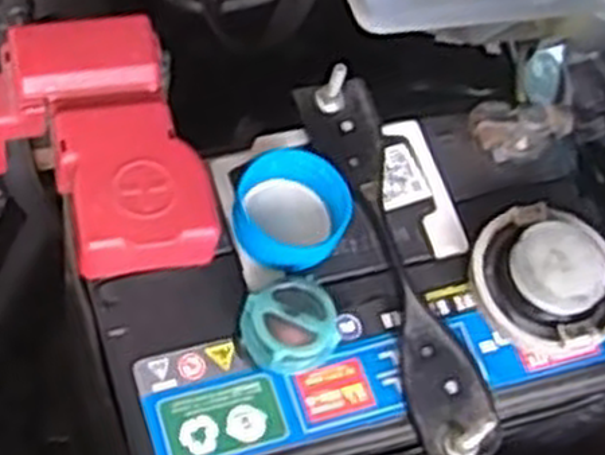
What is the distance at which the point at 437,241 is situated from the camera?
406 mm

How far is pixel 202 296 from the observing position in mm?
376

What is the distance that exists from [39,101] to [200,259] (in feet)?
0.265

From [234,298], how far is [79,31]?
0.112 m

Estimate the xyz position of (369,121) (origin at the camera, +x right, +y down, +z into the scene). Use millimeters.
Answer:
(26, -42, 423)

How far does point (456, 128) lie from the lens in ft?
1.394

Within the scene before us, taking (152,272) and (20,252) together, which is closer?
(152,272)

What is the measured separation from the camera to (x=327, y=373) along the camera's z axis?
0.373 metres

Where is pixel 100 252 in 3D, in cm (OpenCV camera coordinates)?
(-6.7, 0.8, 34.1)

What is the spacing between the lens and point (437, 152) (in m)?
0.422

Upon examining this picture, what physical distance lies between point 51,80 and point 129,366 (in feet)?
0.345

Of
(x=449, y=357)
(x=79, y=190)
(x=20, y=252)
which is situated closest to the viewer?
(x=79, y=190)

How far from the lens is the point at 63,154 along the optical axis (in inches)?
13.82

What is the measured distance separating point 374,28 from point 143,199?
15.7 cm

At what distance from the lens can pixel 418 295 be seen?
39.0 centimetres

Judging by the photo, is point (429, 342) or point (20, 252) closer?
point (429, 342)

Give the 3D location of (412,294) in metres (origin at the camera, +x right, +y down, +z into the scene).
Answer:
(0.039, 0.024, 0.389)

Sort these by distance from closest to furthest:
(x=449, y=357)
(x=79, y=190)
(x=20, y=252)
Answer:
1. (x=79, y=190)
2. (x=449, y=357)
3. (x=20, y=252)

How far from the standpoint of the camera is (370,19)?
1.476 ft

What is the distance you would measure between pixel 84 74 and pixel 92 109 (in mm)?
15

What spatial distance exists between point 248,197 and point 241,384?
0.070 metres

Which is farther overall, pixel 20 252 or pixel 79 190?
pixel 20 252

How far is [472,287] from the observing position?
1.300ft
